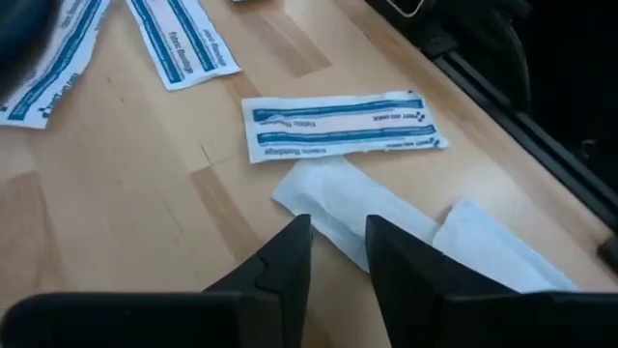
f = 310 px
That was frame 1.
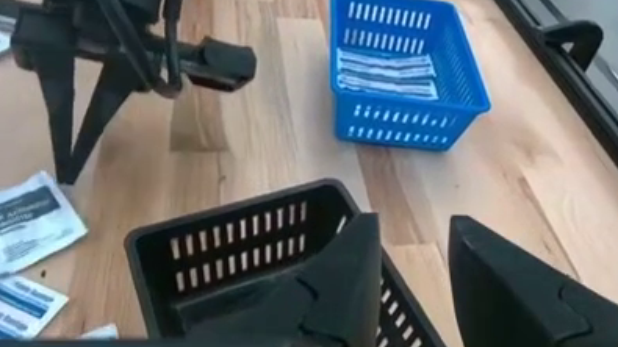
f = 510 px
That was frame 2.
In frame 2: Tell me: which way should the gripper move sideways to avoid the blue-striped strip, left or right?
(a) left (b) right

(b)

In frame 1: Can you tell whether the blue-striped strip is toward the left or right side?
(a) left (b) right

(a)

